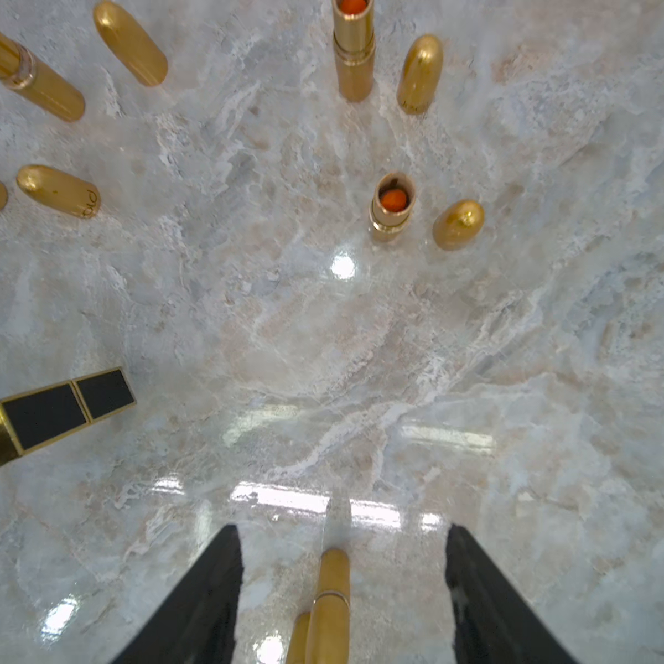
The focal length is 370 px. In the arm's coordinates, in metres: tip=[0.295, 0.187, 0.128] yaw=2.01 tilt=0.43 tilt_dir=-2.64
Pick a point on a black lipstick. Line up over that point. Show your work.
Black lipstick: pixel (41, 416)
Where the gripper would land: (357, 420)
Error right in the image ≈ -0.133 m
Error up in the image ≈ 0.014 m
Image right, in the arm's axes = (cos(yaw), sin(yaw)) = (cos(2.01), sin(2.01)) = (-0.425, 0.905)
Image up, in the arm's axes = (-sin(yaw), cos(yaw)) = (-0.905, -0.425)
Move = error right × image right + error up × image up = -0.133 × (-0.425, 0.905) + 0.014 × (-0.905, -0.425) = (0.044, -0.126) m
Goal = tip + move = (0.295, 0.187) + (0.044, -0.126) = (0.339, 0.061) m
Length of the move = √(0.044² + (-0.126)²) = 0.133 m
Lined up to begin with (within 0.02 m)? 0.133 ≥ 0.02, so no
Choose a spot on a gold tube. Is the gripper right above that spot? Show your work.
Gold tube: pixel (332, 598)
Where the gripper would land: (357, 420)
Error right in the image ≈ -0.010 m
Error up in the image ≈ -0.074 m
Image right, in the arm's axes = (cos(yaw), sin(yaw)) = (cos(2.01), sin(2.01)) = (-0.425, 0.905)
Image up, in the arm's axes = (-sin(yaw), cos(yaw)) = (-0.905, -0.425)
Move = error right × image right + error up × image up = -0.010 × (-0.425, 0.905) + (-0.074) × (-0.905, -0.425) = (0.071, 0.022) m
Goal = tip + move = (0.295, 0.187) + (0.071, 0.022) = (0.366, 0.209) m
Length of the move = √(0.071² + 0.022²) = 0.074 m
Lined up (within 0.02 m)? 0.074 ≥ 0.02, so no
